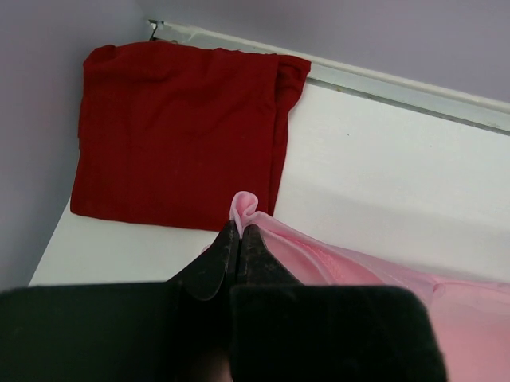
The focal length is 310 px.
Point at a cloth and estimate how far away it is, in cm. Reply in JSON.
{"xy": [172, 113], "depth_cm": 35.5}
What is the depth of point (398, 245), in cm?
31.9
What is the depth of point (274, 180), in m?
0.35
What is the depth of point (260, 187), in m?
0.34
